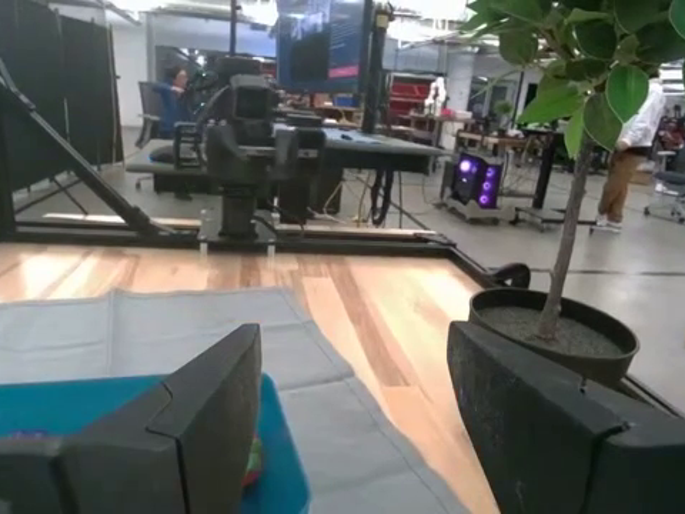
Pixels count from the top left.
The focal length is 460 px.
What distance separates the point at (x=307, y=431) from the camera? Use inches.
14.1 inches
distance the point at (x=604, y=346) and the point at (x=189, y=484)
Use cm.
38.2 centimetres
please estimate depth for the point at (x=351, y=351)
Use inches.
19.2 inches
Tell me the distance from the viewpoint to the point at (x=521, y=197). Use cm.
498.3 centimetres
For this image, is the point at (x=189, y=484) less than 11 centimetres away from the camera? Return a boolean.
true
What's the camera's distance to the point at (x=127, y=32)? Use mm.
4236 millimetres
